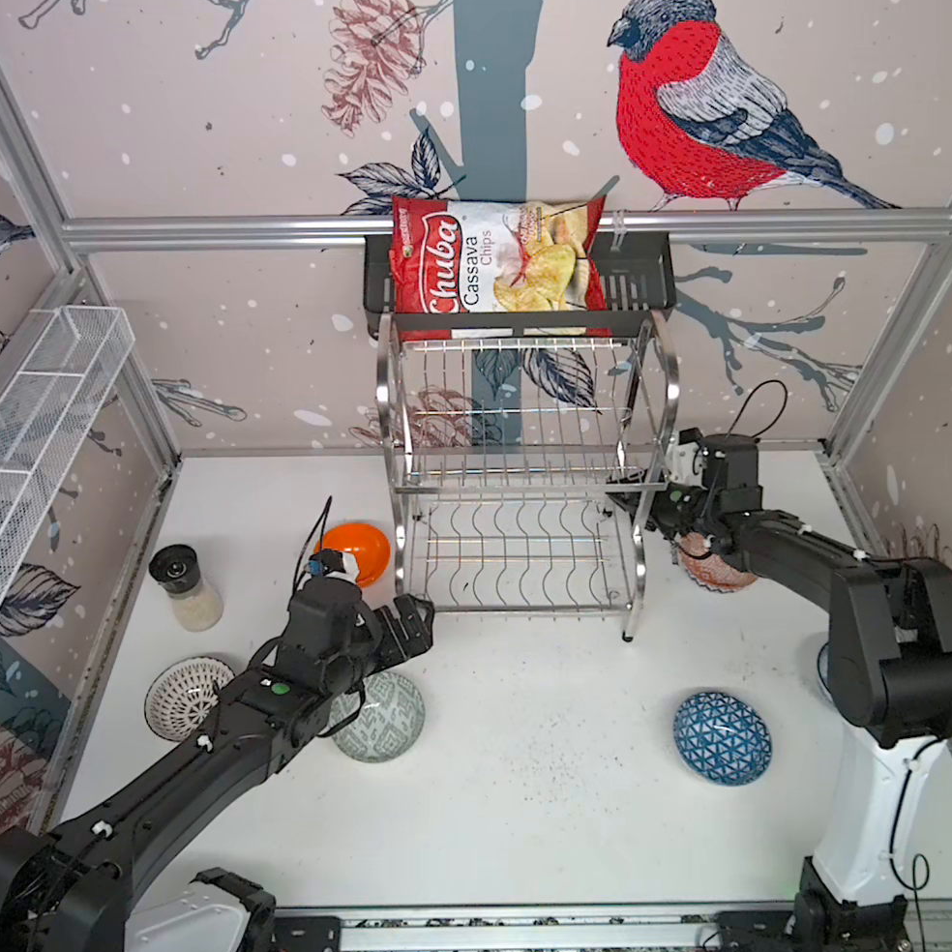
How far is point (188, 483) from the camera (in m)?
1.244
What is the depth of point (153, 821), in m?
0.470
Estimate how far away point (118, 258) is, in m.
1.016
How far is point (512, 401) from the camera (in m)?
1.230
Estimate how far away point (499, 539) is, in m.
1.052
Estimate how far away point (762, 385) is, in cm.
81.7
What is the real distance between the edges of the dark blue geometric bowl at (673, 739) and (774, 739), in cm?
11.8
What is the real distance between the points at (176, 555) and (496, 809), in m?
0.534
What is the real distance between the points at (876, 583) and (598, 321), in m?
0.505
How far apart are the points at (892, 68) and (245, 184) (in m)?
0.821
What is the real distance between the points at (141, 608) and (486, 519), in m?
0.533
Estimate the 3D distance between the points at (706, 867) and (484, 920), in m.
0.262
